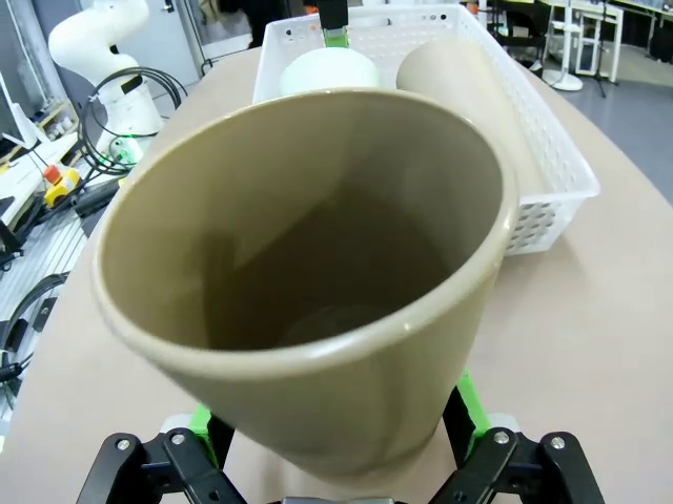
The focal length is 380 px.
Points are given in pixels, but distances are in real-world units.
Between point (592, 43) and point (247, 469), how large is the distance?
3.44 metres

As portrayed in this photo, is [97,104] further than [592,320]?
Yes

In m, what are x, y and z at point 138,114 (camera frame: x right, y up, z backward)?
(-0.437, 0.330, -0.708)

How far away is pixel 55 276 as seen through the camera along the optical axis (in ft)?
1.69

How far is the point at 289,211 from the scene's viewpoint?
0.12m

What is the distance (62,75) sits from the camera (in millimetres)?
3454

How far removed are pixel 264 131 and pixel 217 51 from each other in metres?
4.29

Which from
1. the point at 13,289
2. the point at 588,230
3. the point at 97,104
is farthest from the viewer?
the point at 97,104

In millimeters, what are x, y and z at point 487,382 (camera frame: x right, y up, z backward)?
(82, -64, -192)

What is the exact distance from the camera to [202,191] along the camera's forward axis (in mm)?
104

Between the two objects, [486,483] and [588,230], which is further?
[588,230]

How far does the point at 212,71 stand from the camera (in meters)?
0.74

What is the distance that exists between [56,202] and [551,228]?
0.94 metres

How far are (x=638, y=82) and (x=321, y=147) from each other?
3.92 metres

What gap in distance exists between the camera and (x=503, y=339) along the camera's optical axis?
20.8 centimetres

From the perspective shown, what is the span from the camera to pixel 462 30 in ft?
1.09

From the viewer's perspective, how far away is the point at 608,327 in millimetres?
197

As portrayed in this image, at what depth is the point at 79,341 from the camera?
0.26 meters

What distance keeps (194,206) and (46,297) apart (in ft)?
2.02

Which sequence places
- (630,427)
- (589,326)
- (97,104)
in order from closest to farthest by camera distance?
(630,427)
(589,326)
(97,104)

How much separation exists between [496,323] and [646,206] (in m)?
0.21

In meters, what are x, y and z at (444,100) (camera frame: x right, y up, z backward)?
(0.071, 0.111, -0.233)

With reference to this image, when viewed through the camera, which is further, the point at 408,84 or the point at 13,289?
the point at 13,289
